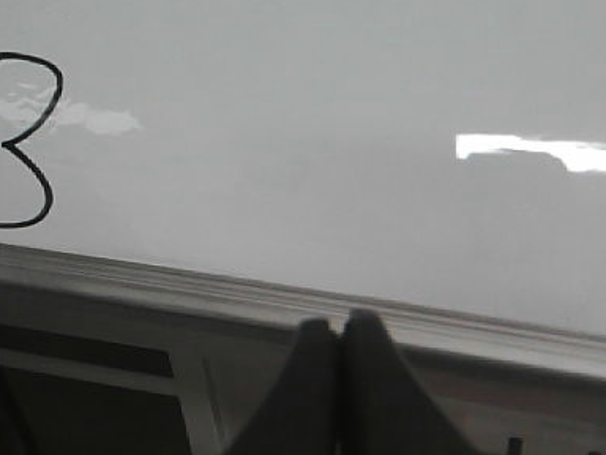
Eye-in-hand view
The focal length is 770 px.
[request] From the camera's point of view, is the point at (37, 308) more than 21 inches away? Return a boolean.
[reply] false
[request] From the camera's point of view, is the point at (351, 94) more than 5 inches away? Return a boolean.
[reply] true
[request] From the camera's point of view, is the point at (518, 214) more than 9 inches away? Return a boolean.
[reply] true
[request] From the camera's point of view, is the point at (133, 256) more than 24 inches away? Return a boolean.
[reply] false
